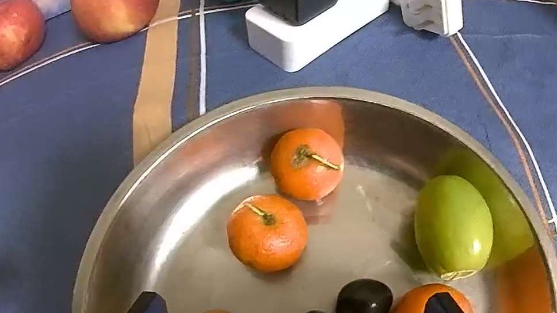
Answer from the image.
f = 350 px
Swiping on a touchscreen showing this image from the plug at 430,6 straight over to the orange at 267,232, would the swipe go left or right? left
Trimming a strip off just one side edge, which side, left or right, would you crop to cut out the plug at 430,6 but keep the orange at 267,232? right
